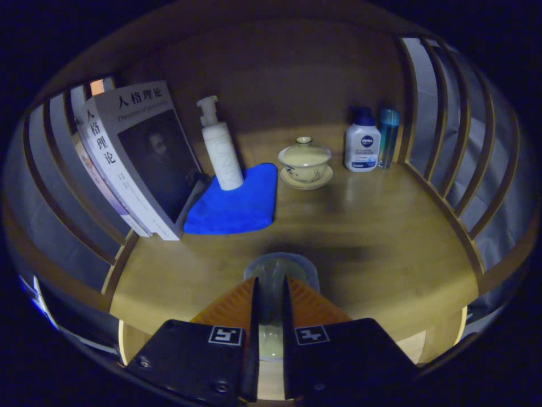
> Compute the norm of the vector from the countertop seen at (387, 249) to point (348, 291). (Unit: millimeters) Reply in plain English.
roughly 79 mm
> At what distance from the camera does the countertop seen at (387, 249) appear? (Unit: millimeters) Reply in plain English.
Maybe 180 mm.
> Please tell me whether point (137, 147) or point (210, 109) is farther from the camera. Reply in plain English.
Point (210, 109) lies farther out.
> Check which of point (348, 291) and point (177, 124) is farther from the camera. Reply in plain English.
Point (177, 124) is the farther one.
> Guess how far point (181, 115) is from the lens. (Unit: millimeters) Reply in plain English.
255 mm, roughly.
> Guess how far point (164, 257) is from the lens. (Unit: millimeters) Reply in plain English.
224 mm from the camera.
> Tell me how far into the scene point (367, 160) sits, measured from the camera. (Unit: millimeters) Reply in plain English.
About 286 mm.
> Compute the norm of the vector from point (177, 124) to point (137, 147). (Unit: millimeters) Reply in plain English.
About 118 mm.
